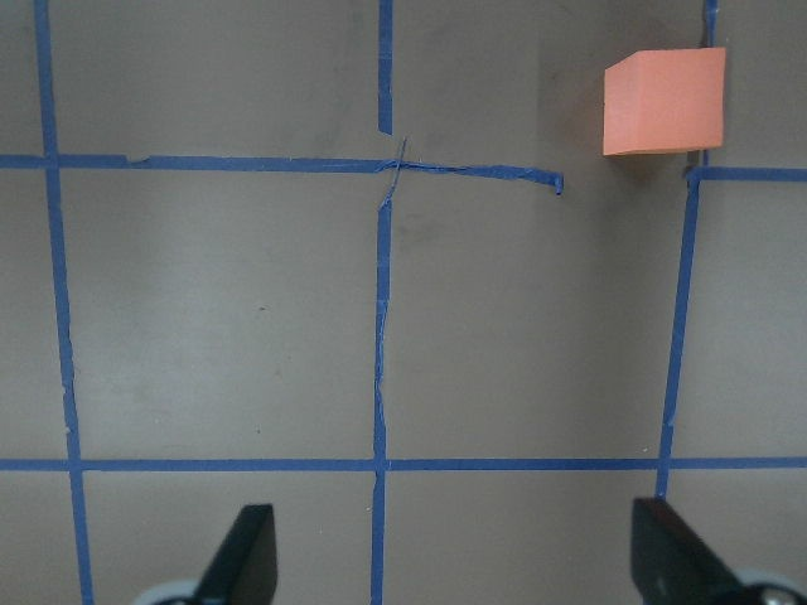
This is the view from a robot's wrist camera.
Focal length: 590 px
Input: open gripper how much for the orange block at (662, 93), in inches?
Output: 3.0
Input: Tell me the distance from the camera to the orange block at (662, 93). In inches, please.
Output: 14.8
